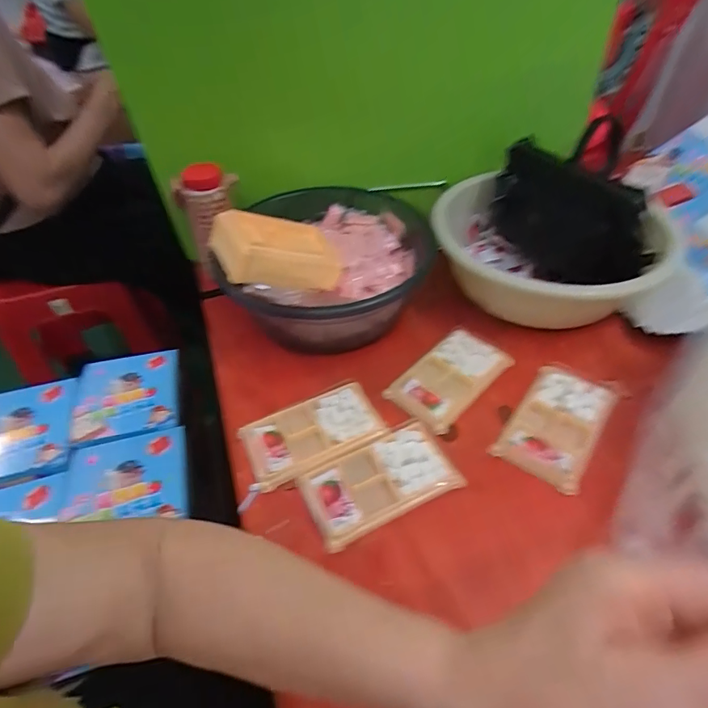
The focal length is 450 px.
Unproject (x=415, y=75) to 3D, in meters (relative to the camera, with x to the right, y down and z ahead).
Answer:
(0.070, -0.318, 0.515)

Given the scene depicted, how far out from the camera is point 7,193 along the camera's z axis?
784mm

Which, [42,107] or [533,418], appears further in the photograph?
[42,107]

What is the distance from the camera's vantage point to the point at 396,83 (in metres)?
0.515

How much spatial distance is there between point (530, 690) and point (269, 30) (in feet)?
1.214

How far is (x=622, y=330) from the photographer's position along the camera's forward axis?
0.559 metres

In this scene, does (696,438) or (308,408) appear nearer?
(696,438)

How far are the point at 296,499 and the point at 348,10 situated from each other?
1.298 feet

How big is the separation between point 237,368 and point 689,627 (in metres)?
0.467

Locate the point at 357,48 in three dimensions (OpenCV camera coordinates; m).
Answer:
(0.003, -0.267, 0.394)

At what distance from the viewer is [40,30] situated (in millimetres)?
1957

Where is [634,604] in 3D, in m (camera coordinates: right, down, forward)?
(0.107, 0.096, 0.172)

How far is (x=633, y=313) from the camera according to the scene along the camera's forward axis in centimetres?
53.0

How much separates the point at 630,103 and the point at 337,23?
0.746 m

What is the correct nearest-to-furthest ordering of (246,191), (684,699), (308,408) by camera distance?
(684,699) → (308,408) → (246,191)

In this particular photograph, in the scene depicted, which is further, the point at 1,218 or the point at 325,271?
the point at 1,218

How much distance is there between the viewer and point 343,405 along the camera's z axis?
0.479 metres

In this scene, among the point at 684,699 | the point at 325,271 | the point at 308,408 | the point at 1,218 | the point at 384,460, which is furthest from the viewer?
the point at 1,218

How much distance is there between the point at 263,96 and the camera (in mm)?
423

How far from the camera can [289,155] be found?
1.936ft

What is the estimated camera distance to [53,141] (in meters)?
0.805

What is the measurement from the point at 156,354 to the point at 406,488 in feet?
1.685

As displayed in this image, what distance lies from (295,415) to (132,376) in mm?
377
